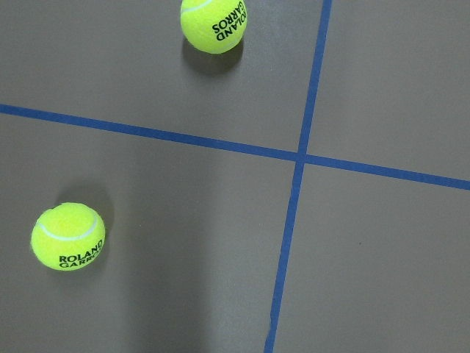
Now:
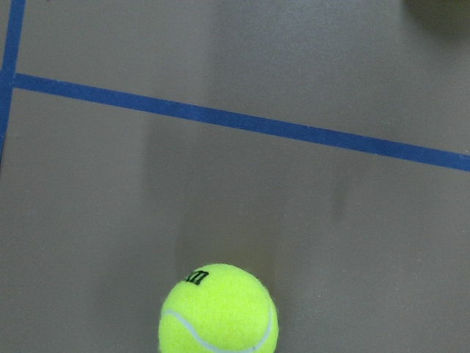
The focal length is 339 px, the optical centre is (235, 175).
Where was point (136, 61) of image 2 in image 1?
[28, 89]
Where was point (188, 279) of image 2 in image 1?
[51, 208]
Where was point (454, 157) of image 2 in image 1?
[212, 138]
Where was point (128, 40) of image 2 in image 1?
[23, 77]
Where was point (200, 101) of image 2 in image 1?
[66, 111]
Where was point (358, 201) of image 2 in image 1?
[160, 165]
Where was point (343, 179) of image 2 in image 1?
[150, 153]
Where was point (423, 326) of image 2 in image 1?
[203, 238]
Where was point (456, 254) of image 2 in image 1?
[218, 194]
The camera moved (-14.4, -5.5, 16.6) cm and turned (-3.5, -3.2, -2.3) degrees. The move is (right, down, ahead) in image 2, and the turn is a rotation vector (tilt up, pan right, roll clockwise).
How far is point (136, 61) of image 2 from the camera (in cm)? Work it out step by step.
Match in image 1: (28, 89)
Lens distortion: small
Without the rotation = (28, 89) rotated by (3.5, 3.2, 2.3) degrees = (54, 62)
Disparity in x = 54 - 136 = -82 px
Pixels from centre = 54 - 235 = -181 px
Depth = (focal length · move right - pixels from centre · move ahead) / disparity = (339 · (-14.4) - (-181) · 16.6) / (-82) = (-4881.6 - (-3004.6)) / (-82) = -1877 / (-82) = 22.9 cm
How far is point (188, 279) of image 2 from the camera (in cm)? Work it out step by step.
Match in image 1: (51, 208)
Lens distortion: small
Without the rotation = (51, 208) rotated by (3.5, 3.2, 2.3) degrees = (75, 180)
Disparity in x = 75 - 188 = -113 px
Pixels from centre = 75 - 235 = -160 px
Depth = (focal length · move right - pixels from centre · move ahead) / disparity = (339 · (-14.4) - (-160) · 16.6) / (-113) = (-4881.6 - (-2656)) / (-113) = -2225.6 / (-113) = 19.7 cm
